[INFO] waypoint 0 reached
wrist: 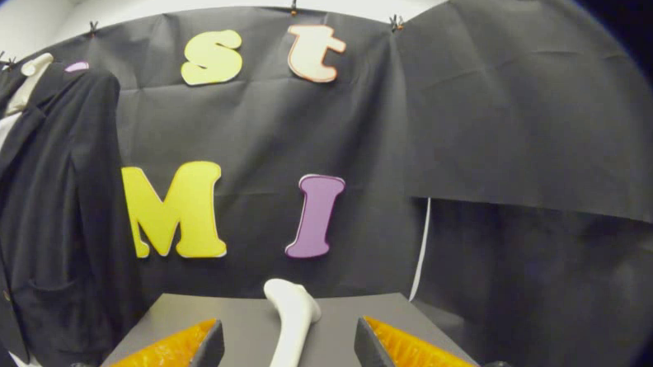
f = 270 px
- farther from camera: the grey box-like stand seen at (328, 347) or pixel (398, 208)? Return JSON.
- {"answer": "pixel (398, 208)"}
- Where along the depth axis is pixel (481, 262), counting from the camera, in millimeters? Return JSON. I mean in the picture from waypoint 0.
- {"answer_mm": 614}
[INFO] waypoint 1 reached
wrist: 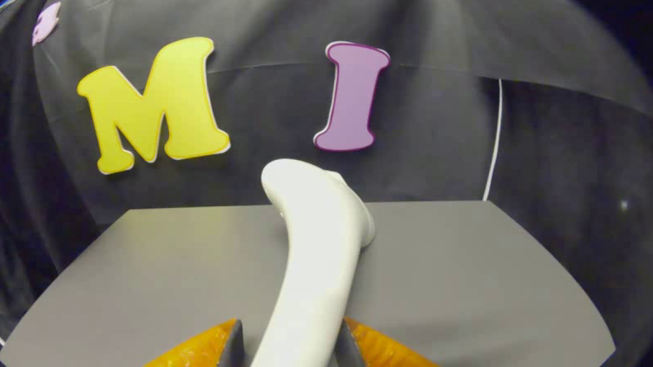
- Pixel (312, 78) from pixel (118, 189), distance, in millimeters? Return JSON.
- {"answer_mm": 562}
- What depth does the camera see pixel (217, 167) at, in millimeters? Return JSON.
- {"answer_mm": 573}
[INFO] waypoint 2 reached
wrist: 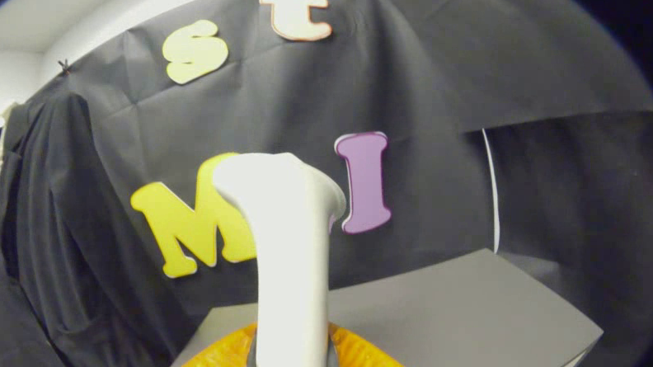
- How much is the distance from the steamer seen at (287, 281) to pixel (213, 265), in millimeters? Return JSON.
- {"answer_mm": 633}
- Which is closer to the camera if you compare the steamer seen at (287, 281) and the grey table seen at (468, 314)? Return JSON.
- {"answer": "steamer"}
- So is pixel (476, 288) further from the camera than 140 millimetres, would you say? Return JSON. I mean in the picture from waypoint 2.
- {"answer": true}
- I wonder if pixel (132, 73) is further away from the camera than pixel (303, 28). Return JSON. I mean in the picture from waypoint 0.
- {"answer": false}
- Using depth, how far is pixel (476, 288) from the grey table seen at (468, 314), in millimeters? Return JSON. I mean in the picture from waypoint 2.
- {"answer_mm": 67}
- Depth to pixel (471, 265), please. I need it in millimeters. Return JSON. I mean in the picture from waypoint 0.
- {"answer_mm": 648}
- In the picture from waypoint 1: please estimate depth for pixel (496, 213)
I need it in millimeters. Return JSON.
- {"answer_mm": 296}
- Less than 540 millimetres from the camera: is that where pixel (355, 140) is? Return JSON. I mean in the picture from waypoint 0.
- {"answer": false}
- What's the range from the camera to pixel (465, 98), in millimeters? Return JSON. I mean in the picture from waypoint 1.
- {"answer_mm": 550}
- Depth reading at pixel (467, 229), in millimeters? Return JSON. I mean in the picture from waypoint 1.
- {"answer_mm": 258}
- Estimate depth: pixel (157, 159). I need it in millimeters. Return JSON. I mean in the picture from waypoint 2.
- {"answer_mm": 623}
